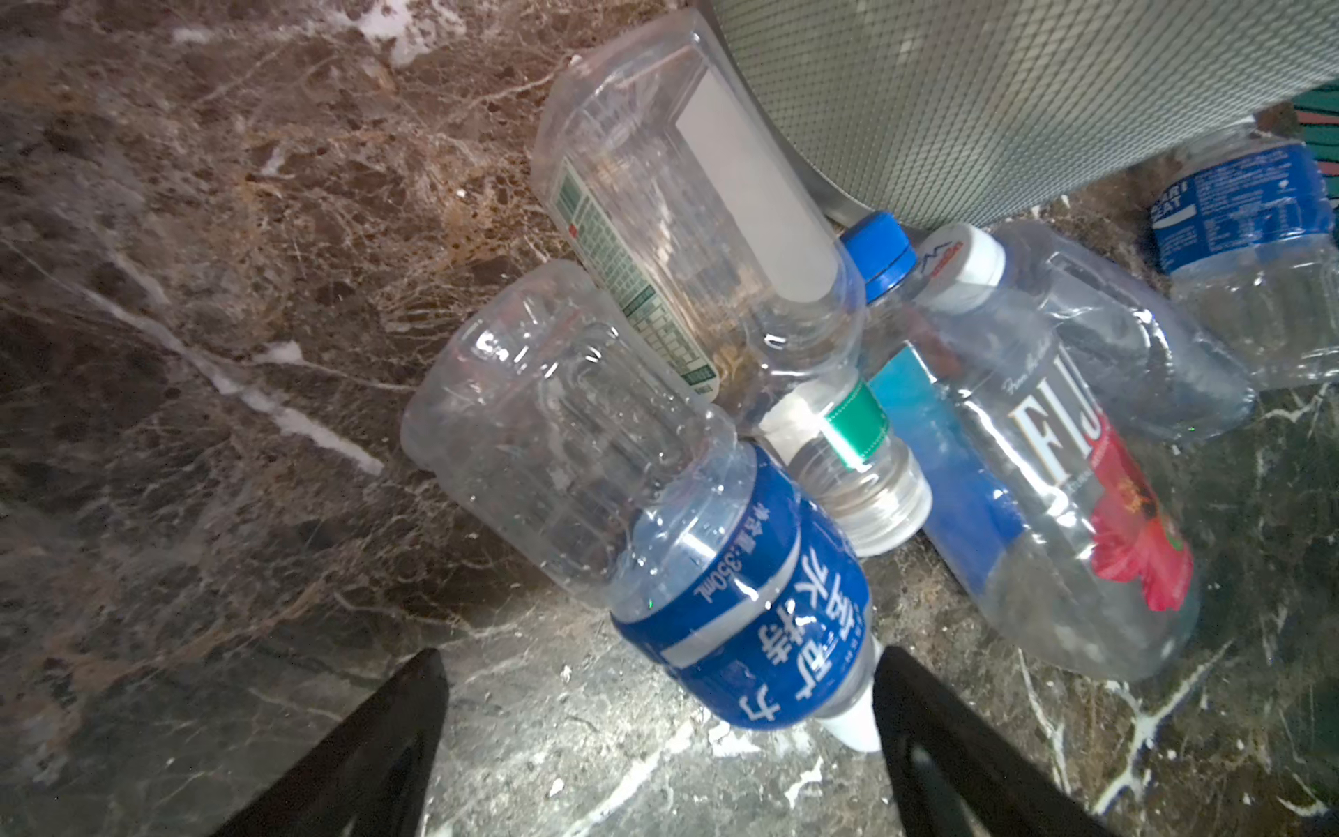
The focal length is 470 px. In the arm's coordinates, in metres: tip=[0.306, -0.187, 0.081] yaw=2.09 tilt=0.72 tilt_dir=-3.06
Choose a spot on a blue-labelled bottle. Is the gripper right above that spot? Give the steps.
Blue-labelled bottle: pixel (740, 616)
Spot straight below the gripper: (628, 650)
Offset right in the image ≈ 0.023 m
Offset up in the image ≈ 0.008 m
Image right, in the arm's axes = (cos(yaw), sin(yaw)) = (cos(2.09), sin(2.09)) = (-0.496, 0.868)
Image up, in the arm's axes = (-sin(yaw), cos(yaw)) = (-0.868, -0.496)
Move = offset right × image right + offset up × image up = 0.023 × (-0.496, 0.868) + 0.008 × (-0.868, -0.496) = (-0.018, 0.016) m
Goal = tip + move = (0.306, -0.187) + (-0.018, 0.016) = (0.288, -0.171) m
Length of the move = √((-0.018)² + 0.016²) = 0.024 m
Lined up (within 0.02 m)? 0.024 ≥ 0.02, so no
